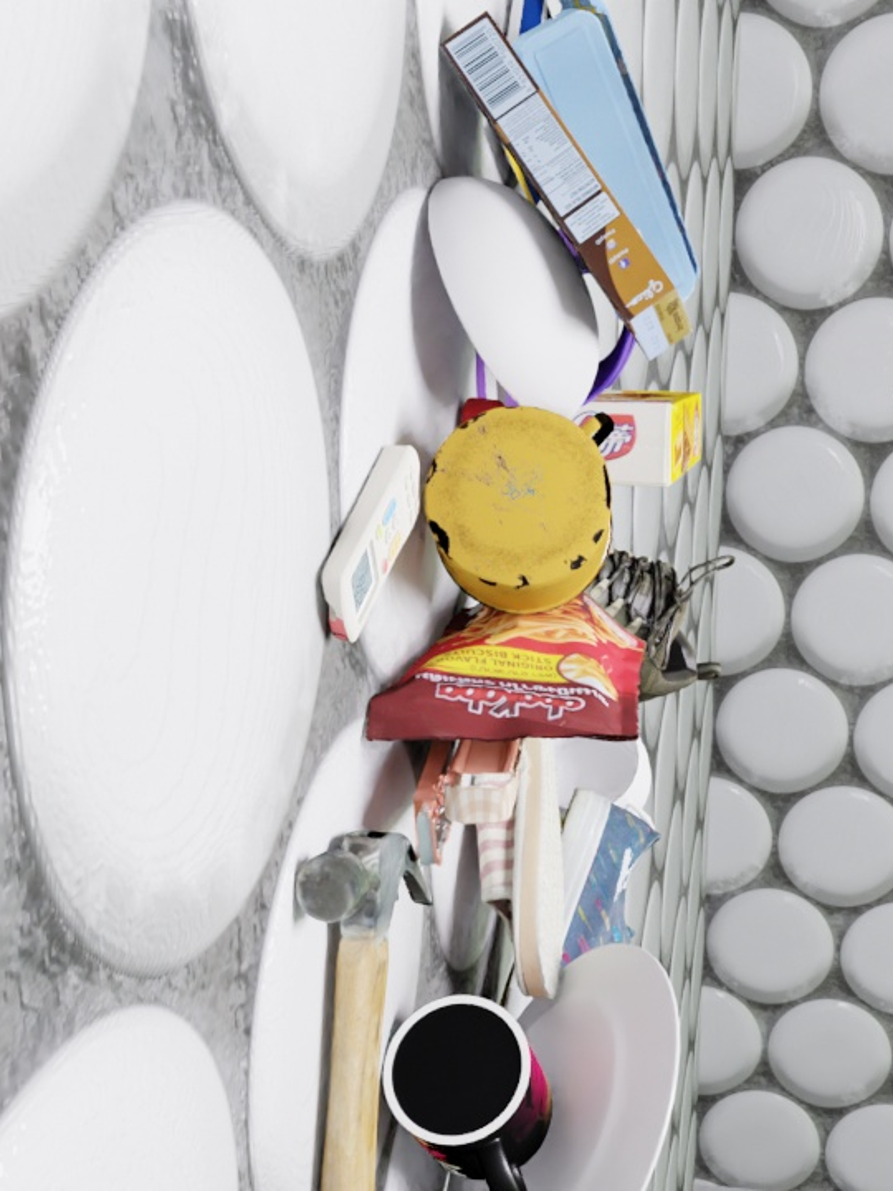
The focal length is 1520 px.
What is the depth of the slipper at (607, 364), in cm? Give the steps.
Edges: (582, 272), (475, 386)
Actual size across the view ~ 11.0 cm
Size in pixels = sqrt((582 - 475)**2 + (386 - 272)**2) = 156 px
Distance from the camera = focal length * actual size / size in pixels = 1520 * 11.0 / 156 = 107.2 cm
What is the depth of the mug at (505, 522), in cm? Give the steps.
Edges: (517, 407), (517, 613)
Actual size across the view ~ 11.1 cm
Size in pixels = 613 - 407 = 206 px
Distance from the camera = focal length * actual size / size in pixels = 1520 * 11.1 / 206 = 81.9 cm
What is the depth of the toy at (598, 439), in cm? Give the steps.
Edges: (457, 415), (604, 542)
Actual size across the view ~ 11.9 cm
Size in pixels = sqrt((604 - 457)**2 + (542 - 415)**2) = 194 px
Distance from the camera = focal length * actual size / size in pixels = 1520 * 11.9 / 194 = 93.2 cm
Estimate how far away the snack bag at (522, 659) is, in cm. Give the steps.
Edges: (368, 703), (639, 703)
Actual size across the view ~ 15.1 cm
Size in pixels = 639 - 368 = 271 px
Distance from the camera = focal length * actual size / size in pixels = 1520 * 15.1 / 271 = 84.7 cm
